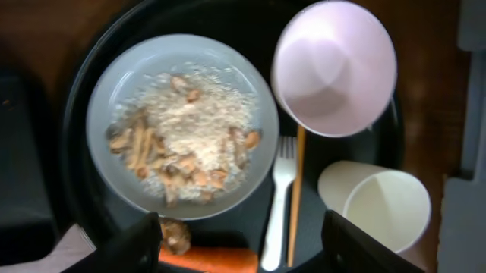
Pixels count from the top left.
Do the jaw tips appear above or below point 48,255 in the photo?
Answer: In the photo, the jaw tips are above point 48,255.
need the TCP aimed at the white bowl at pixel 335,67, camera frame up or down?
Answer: Nudge it up.
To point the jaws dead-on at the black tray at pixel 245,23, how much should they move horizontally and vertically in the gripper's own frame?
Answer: Just 0.003 m right and 0.066 m up.
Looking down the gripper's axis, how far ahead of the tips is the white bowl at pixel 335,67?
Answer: Around 0.204 m to go.
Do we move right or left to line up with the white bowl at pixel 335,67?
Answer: Right, judging by the image.
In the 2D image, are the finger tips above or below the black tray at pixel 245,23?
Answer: In the 2D image, the finger tips are below the black tray at pixel 245,23.
